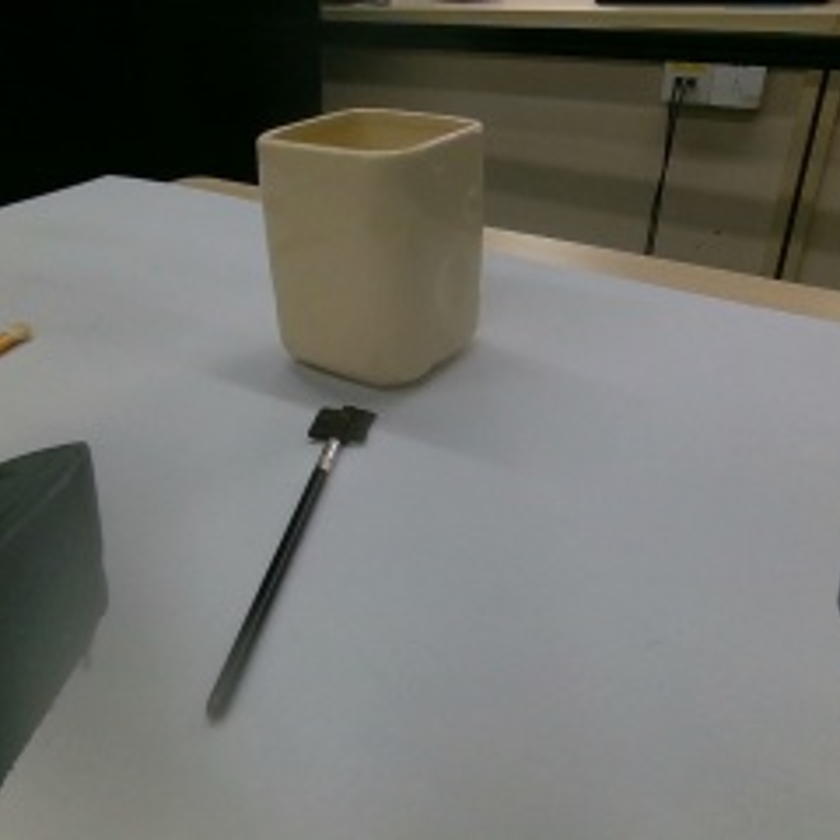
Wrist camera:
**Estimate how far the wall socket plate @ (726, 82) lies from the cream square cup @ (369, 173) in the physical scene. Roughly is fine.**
129 cm

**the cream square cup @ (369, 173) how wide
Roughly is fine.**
10 cm

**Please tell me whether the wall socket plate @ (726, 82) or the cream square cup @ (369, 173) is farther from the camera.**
the wall socket plate

